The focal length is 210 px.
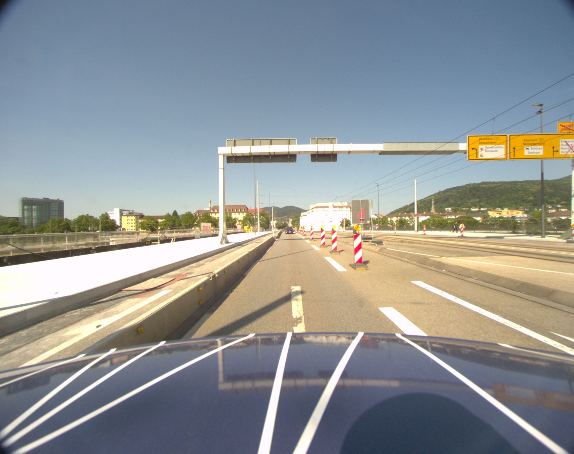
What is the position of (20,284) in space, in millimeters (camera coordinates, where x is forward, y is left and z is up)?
(5824, 7216, -1557)

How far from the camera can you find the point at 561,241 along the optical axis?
1714 centimetres

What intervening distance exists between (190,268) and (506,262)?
1202 cm

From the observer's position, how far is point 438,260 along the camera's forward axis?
309 inches

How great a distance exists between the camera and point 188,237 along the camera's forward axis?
877 inches

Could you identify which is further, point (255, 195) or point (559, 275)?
point (255, 195)

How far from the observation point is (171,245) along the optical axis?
649 inches

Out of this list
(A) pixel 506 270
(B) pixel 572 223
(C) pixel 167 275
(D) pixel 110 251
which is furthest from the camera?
(B) pixel 572 223

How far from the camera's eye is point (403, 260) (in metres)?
8.70

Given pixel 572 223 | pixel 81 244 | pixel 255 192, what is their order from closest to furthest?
pixel 81 244, pixel 572 223, pixel 255 192

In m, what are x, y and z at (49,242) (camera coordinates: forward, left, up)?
(9.53, 10.57, -0.70)

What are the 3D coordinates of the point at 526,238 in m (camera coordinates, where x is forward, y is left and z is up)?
(19.75, -22.79, -1.09)

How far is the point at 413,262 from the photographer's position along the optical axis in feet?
26.2

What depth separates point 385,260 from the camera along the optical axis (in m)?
8.94

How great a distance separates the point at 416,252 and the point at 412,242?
17.1 ft

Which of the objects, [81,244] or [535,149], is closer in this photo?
[81,244]

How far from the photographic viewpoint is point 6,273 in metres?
7.12

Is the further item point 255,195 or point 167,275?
point 255,195

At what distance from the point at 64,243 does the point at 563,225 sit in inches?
1570

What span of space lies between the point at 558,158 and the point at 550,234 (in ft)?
34.9

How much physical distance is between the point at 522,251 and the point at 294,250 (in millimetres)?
11137

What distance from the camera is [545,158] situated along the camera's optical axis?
53.3 feet

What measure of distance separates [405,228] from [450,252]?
44366mm
